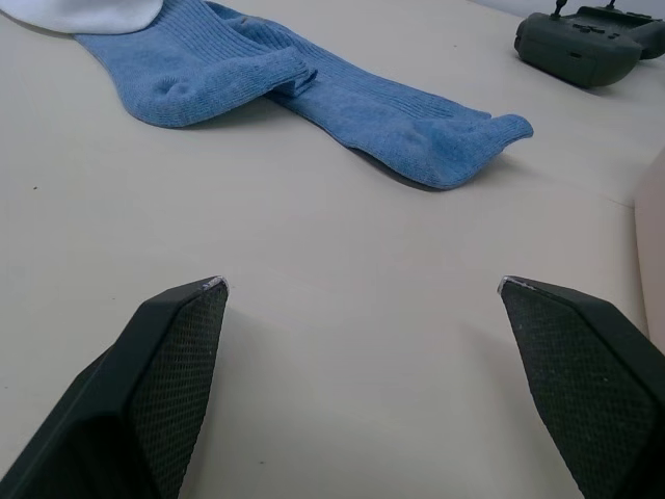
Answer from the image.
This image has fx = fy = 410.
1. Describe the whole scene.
Blue ribbed socks lie on a pale, smooth surface, with part of something white beside them at the top left. A dark device with small sticks on top sits at the upper right, and a pale pinkish object is partly in view at the right edge. Two black, textured gripper fingers reach in from the lower corners.
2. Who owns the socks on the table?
The photo can't tell us who owns them.
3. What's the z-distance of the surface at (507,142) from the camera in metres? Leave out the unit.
0.188
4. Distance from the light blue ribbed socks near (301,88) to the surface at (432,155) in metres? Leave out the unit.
0.078
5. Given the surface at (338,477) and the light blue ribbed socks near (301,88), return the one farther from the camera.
light blue ribbed socks near (301,88)
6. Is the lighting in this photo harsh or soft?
Soft and fairly even
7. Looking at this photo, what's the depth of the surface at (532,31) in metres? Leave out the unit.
0.339
